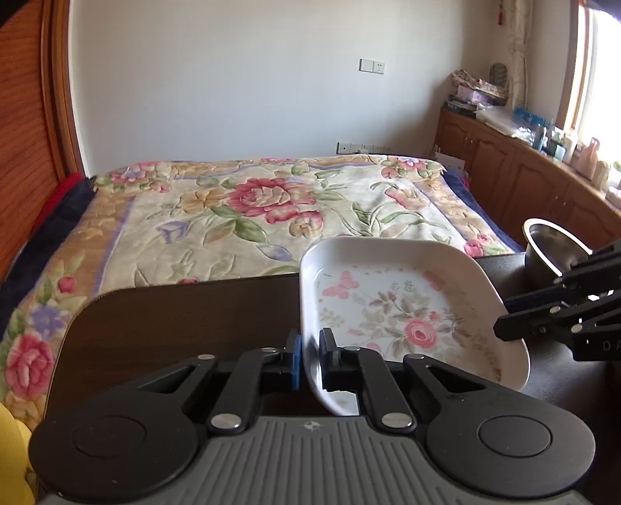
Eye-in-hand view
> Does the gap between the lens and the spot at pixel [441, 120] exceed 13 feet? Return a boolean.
false
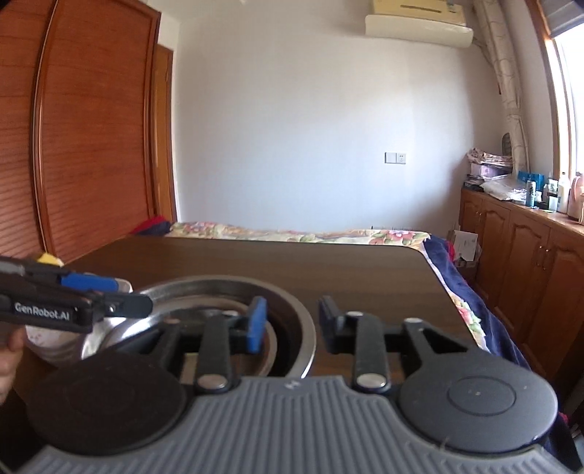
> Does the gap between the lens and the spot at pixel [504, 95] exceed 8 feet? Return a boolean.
false
